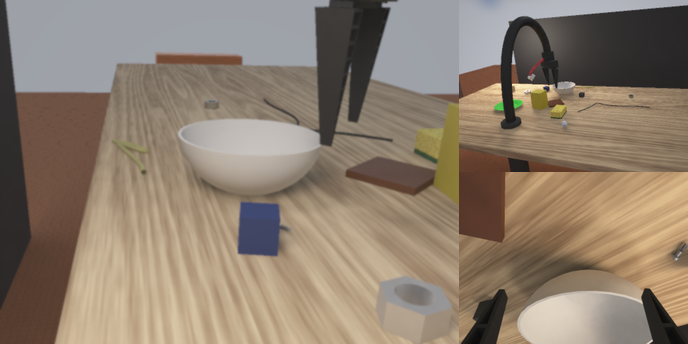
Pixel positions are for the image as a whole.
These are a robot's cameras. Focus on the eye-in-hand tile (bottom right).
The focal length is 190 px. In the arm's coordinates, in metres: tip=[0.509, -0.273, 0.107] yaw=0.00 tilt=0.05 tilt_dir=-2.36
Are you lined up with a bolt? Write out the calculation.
Bolt: pixel (679, 252)
Spot straight below the gripper: (576, 233)
Error right in the image: about 0.105 m
Error up in the image: about -0.018 m
Image right, in the arm's axes = (cos(yaw), sin(yaw)) = (cos(0.00), sin(0.00)) = (1.000, 0.000)
Image up, in the arm's axes = (-sin(yaw), cos(yaw)) = (0.000, 1.000)
Move = error right * image right + error up * image up = 0.105 * (1.000, 0.000) + (-0.018) * (0.000, 1.000) = (0.105, -0.018) m
Target = tip + move = (0.509, -0.273) + (0.105, -0.018) = (0.614, -0.291) m
Length of the move = sqrt(0.105^2 + (-0.018)^2) = 0.107 m
Lined up (within 0.02 m)? 0.107 >= 0.02, so no
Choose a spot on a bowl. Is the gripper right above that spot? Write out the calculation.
Bowl: pixel (585, 311)
Spot straight below the gripper: (576, 233)
Error right in the image: about 0.014 m
Error up in the image: about -0.136 m
Image right, in the arm's axes = (cos(yaw), sin(yaw)) = (cos(0.00), sin(0.00)) = (1.000, 0.000)
Image up, in the arm's axes = (-sin(yaw), cos(yaw)) = (0.000, 1.000)
Move = error right * image right + error up * image up = 0.014 * (1.000, 0.000) + (-0.136) * (0.000, 1.000) = (0.014, -0.136) m
Target = tip + move = (0.509, -0.273) + (0.014, -0.136) = (0.523, -0.409) m
Length of the move = sqrt(0.014^2 + (-0.136)^2) = 0.137 m
Lined up (within 0.02 m)? 0.137 >= 0.02, so no
